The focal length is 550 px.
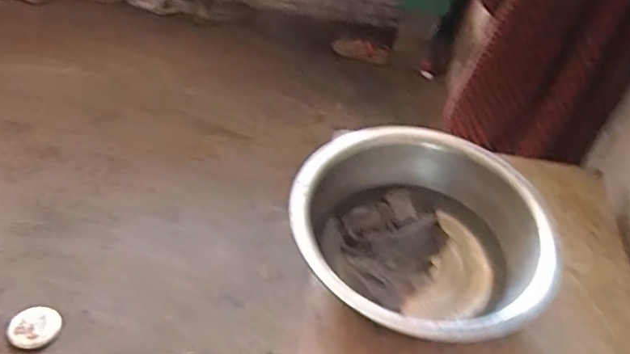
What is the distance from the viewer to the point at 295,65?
230.2 centimetres

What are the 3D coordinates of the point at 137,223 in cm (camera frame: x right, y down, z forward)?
(-53.9, 14.2, 168.0)

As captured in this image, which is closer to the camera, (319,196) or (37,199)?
(319,196)

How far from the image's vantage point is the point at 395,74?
2.297 metres

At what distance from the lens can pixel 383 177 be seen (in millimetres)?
674

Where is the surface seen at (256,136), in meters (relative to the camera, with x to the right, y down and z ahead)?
(-0.212, -0.149, 2.002)

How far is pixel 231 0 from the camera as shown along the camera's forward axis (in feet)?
8.507

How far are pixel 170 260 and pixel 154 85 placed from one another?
0.852 meters

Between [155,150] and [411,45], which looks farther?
[411,45]

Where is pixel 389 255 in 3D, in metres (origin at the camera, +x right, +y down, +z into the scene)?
(0.084, 0.089, 0.611)

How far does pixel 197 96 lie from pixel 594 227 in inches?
67.33

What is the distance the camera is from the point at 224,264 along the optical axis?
1608mm

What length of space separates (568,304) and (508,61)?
40.0cm

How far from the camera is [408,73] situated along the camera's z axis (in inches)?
89.57

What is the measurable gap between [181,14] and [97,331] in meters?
1.535

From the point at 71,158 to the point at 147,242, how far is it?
1.393 ft

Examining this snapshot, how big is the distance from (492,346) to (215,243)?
3.907ft

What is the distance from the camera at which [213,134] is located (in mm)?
1999

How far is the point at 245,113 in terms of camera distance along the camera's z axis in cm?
210.5

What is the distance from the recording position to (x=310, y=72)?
2287mm

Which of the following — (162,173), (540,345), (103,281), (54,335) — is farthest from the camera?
(162,173)

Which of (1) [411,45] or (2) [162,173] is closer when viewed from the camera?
(2) [162,173]

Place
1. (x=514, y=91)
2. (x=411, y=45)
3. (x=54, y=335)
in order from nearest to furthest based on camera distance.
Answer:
(x=514, y=91)
(x=54, y=335)
(x=411, y=45)
